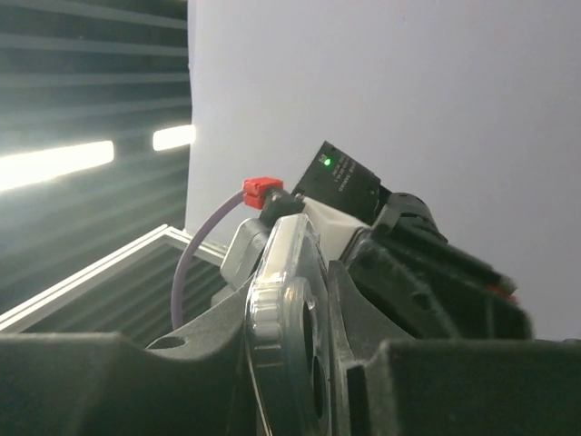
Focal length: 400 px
**If you stretched a string from the spot at (175, 94) straight to the spot at (320, 116), how long would it be? Reply in plain English.**
Straight-line distance, the spot at (175, 94) to the spot at (320, 116): 247.0 cm.

**If you stretched a string from the spot at (270, 260) straight to the spot at (120, 320), how long would it be? Reply in plain English.**
Straight-line distance, the spot at (270, 260) to the spot at (120, 320): 355.0 cm.

**If you stretched a string from the spot at (468, 205) straight to the spot at (80, 166), how long would it be? Reply in plain English.**
Straight-line distance, the spot at (468, 205) to the spot at (80, 166): 223.1 cm.

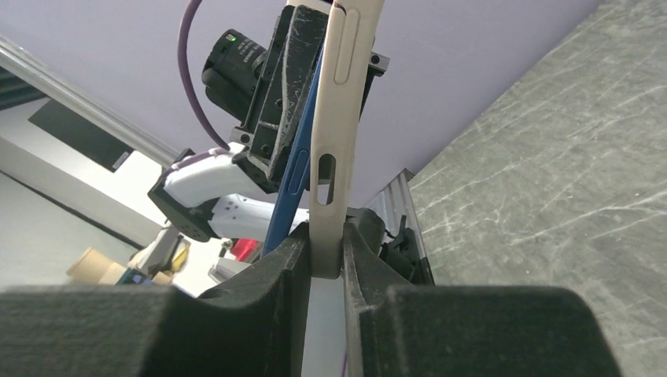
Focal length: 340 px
**If you stretched a string from the spot at (82, 281) straight to the spot at (299, 226), how long would it be? Reply in plain English.**
Straight-line distance, the spot at (82, 281) to the spot at (299, 226): 300.9 cm.

**If you stretched a string from the spot at (74, 249) straight to the spot at (451, 355), how long would it be? Reply in plain English.**
Straight-line distance, the spot at (74, 249) to the spot at (451, 355): 355.6 cm.

**If you stretched a string from the spot at (586, 36) straight to the spot at (455, 143), how long would it be? Reply in plain English.**
Straight-line distance, the spot at (586, 36) to the spot at (455, 143): 25.7 cm.

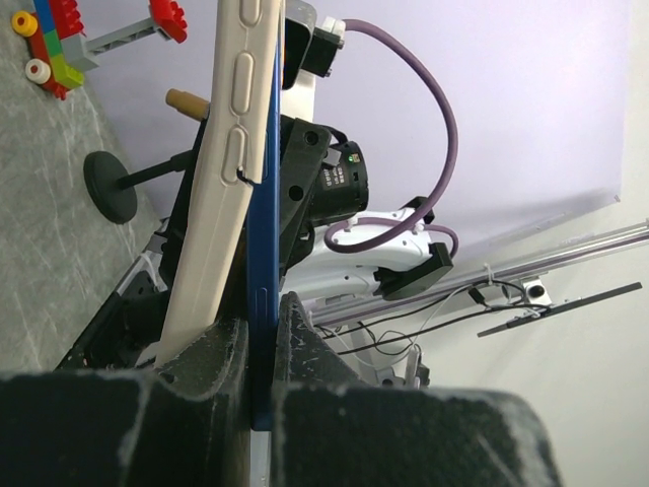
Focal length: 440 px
**If you stretched a string from the spot at (177, 141) straight to the spot at (219, 282), how long would it be? Reply in plain English.**
Straight-line distance, the spot at (177, 141) to the spot at (219, 282): 70.0 cm.

**If you stretched a string from the spot at (317, 216) straight to the spot at (628, 234), how long would it be? Reply in plain English.**
Straight-line distance, the spot at (317, 216) to the spot at (628, 234): 76.3 cm.

**If you stretched a string from the spot at (445, 61) straight to the spot at (335, 90), how long would it be? Reply in plain English.**
Straight-line distance, the spot at (445, 61) to the spot at (335, 90): 19.6 cm.

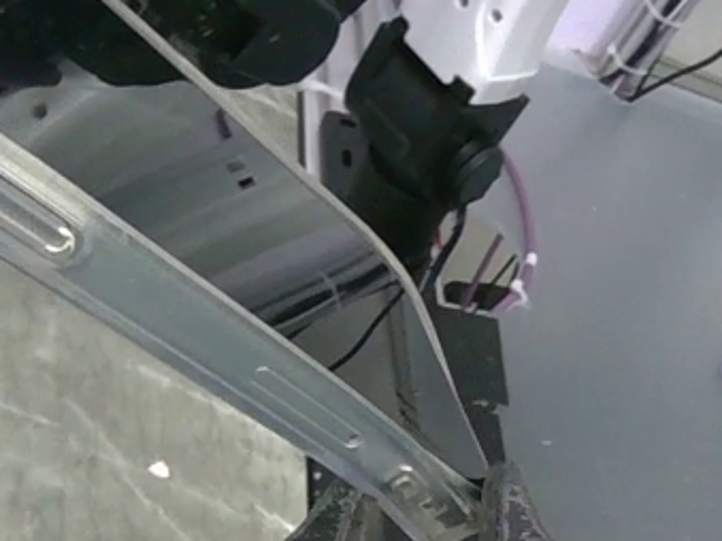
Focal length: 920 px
**If you stretched a string from the spot at (418, 222) straight to the spot at (392, 450), how long would it be? Reply in plain English.**
Straight-line distance, the spot at (418, 222) to the spot at (392, 450): 40.0 cm.

**If you stretched a string from the spot at (473, 156) straight to the spot at (431, 203), how long would it be? Reply in plain English.**
Straight-line distance, the spot at (473, 156) to the spot at (431, 203): 4.2 cm.

**If you stretched a string from the spot at (535, 361) straight to the spot at (348, 158), how long would it be? Reply in plain English.**
Straight-line distance, the spot at (535, 361) to the spot at (348, 158): 18.1 cm.

